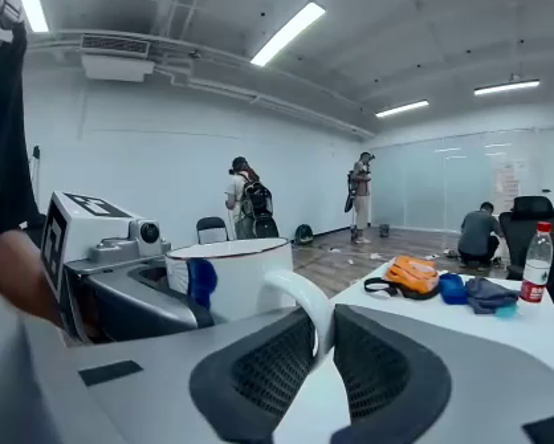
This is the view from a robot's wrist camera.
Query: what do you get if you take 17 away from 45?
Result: 28
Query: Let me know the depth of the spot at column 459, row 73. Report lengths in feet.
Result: 7.8 feet
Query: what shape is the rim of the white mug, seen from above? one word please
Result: round
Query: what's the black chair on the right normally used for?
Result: sitting on
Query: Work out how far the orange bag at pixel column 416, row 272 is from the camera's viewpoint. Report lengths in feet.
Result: 1.6 feet
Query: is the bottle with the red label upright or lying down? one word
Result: upright
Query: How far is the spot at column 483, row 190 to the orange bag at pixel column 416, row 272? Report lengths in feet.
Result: 15.6 feet
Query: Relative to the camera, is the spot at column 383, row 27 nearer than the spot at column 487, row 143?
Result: yes
